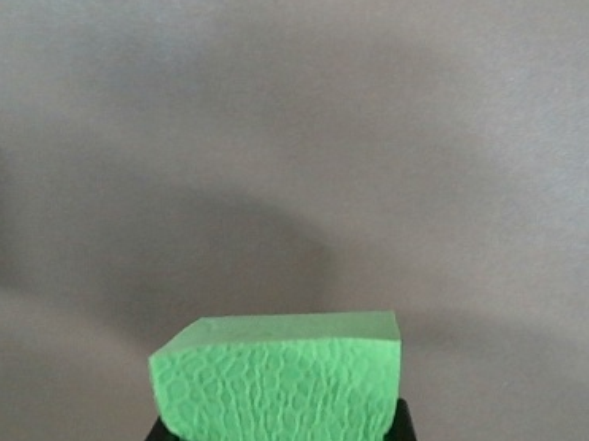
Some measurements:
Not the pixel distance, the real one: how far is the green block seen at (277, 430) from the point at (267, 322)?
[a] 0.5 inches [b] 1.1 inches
b
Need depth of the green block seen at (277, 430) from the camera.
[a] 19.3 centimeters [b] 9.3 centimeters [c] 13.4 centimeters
c
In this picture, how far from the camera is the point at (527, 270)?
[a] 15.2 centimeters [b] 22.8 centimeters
b
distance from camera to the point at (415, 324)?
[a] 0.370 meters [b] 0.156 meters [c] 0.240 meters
c
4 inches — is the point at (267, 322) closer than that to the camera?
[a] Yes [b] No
b
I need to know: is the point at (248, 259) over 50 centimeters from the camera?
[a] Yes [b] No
b
